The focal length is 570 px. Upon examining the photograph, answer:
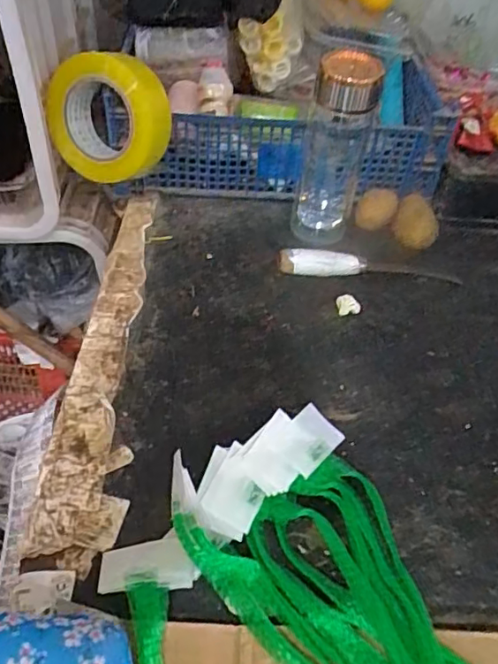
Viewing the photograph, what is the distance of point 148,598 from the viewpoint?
365 millimetres

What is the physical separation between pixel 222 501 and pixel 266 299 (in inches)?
8.94

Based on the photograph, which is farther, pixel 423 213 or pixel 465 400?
pixel 423 213

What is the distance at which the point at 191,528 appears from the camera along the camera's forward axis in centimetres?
38.6

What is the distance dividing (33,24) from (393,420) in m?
0.63

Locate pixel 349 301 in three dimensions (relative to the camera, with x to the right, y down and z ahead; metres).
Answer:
(0.100, -0.030, 0.564)

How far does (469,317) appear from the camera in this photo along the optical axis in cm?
57.7

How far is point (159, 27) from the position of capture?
0.64 metres

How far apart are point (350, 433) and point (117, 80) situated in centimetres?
40.7

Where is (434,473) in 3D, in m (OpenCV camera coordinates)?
(0.150, 0.114, 0.458)

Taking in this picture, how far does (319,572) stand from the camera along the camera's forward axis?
0.40 m

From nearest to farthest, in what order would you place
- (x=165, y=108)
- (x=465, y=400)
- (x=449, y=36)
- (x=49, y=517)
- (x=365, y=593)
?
1. (x=365, y=593)
2. (x=49, y=517)
3. (x=465, y=400)
4. (x=165, y=108)
5. (x=449, y=36)

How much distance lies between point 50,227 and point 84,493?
0.35m

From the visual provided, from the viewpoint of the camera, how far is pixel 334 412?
490 mm

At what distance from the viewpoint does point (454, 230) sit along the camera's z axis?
2.167 ft

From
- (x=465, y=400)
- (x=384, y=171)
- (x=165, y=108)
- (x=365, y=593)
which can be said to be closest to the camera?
(x=365, y=593)

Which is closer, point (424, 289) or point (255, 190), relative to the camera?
point (424, 289)

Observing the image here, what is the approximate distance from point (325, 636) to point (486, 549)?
0.471ft

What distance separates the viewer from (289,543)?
1.350 feet

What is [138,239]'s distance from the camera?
2.009ft

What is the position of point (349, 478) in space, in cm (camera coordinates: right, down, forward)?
(7.8, 11.3, 44.2)

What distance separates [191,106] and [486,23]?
448 mm

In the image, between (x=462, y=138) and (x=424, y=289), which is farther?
(x=462, y=138)
